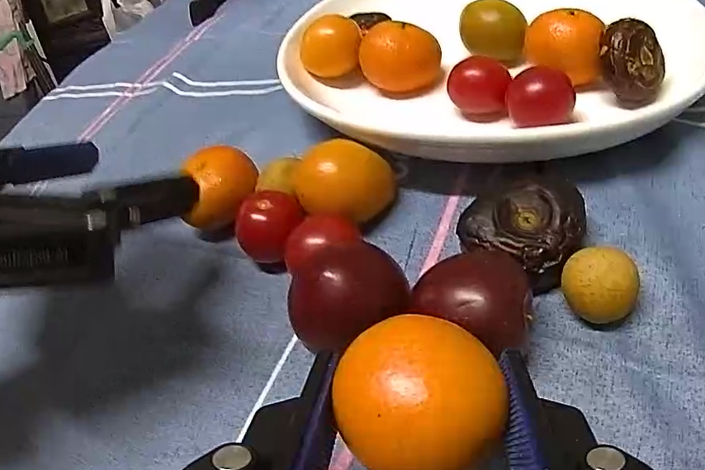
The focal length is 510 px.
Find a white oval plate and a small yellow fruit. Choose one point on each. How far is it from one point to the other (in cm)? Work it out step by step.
White oval plate: at (681, 2), depth ≈ 26.4 cm
Small yellow fruit: at (600, 285), depth ≈ 15.0 cm
Gap in the image plane ≈ 19.3 cm
Depth gap = 26.4 - 15.0 = 11.4 cm
Total distance = √(gap in the image plane² + depth gap²) = √(19.3² + 11.4²) = 22.4 cm
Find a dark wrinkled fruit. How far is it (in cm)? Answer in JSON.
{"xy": [523, 217], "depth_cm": 17.4}
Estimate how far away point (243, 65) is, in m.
0.362
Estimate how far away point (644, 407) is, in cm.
13.7
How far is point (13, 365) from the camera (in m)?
0.193
